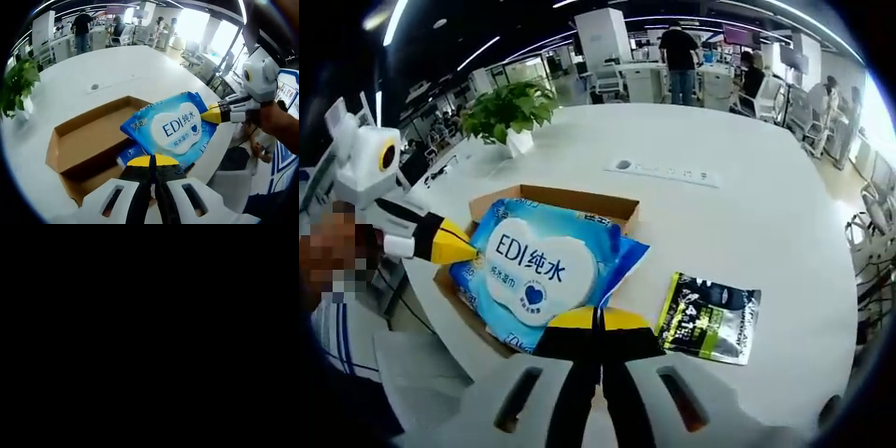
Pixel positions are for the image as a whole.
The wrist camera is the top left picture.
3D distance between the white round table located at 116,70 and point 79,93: 26.2 centimeters
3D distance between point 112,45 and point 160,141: 275.5 centimeters
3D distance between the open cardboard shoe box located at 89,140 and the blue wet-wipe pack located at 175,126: 22.3 centimeters
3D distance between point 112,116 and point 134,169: 25.9 centimeters
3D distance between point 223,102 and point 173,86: 38.1 centimeters
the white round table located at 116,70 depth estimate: 51.9 centimeters
